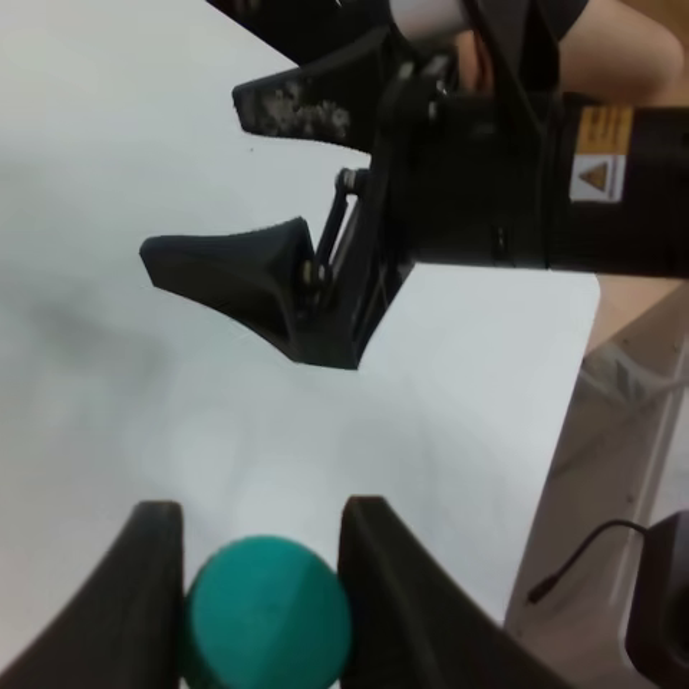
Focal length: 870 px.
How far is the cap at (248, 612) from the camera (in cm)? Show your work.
True size ≈ 1.9 cm
Edges: (184, 612), (349, 612)
Size in pixels = 349 − 184 = 165 px
Depth = focal length × true size ÷ size in pixels = 870 × 1.9 ÷ 165 = 10.0 cm
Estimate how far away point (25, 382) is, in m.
0.396
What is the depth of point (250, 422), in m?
0.426
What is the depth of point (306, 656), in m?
0.095
